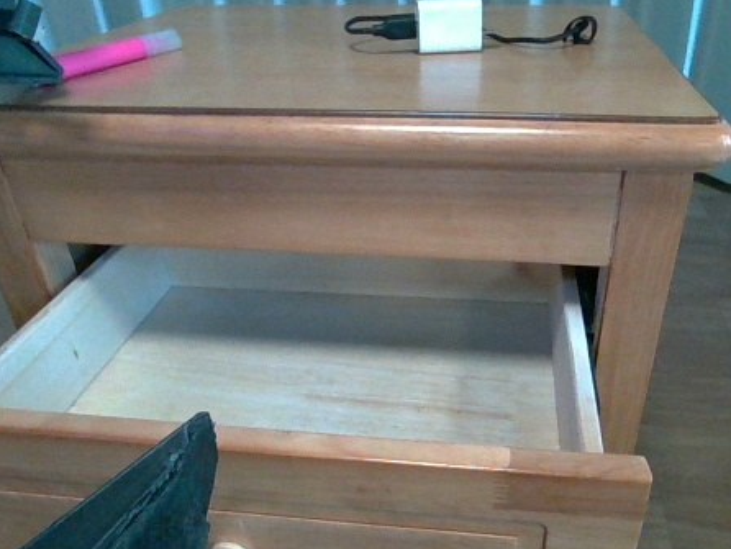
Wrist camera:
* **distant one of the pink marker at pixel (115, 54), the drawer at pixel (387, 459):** the pink marker
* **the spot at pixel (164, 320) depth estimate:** 0.553 m
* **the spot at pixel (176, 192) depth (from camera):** 0.409 m
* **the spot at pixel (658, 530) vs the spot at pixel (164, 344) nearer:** the spot at pixel (164, 344)
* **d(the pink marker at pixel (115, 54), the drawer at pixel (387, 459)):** 0.368 m
